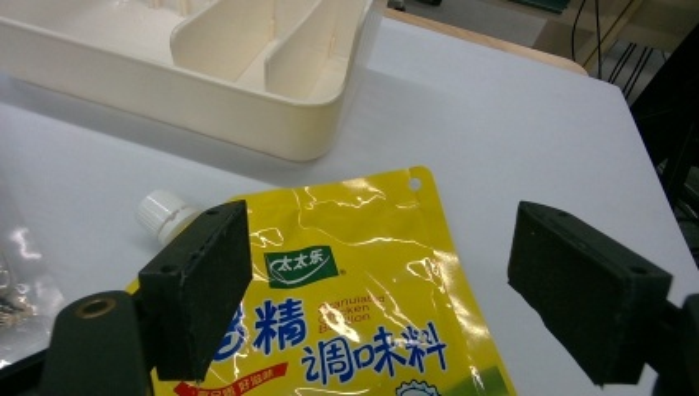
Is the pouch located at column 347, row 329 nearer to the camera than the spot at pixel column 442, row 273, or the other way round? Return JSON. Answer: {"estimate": "pouch located at column 347, row 329"}
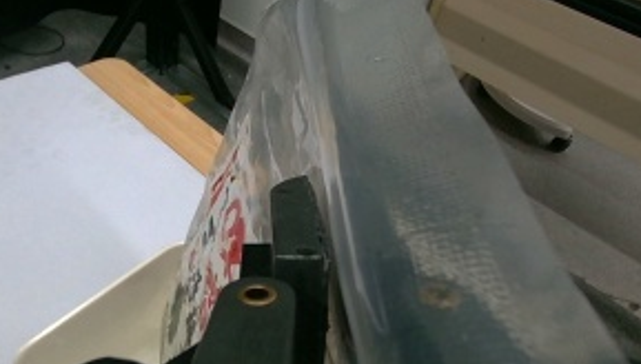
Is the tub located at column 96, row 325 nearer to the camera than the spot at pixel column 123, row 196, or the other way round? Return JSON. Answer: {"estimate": "tub located at column 96, row 325"}
